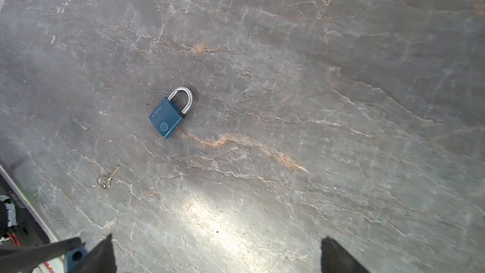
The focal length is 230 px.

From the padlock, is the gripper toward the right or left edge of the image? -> right
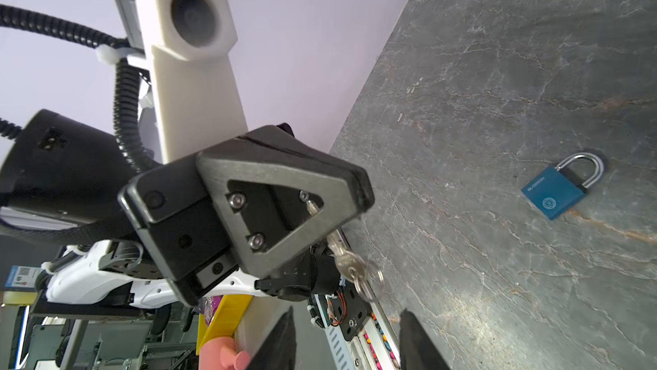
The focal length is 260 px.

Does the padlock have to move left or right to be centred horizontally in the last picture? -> left
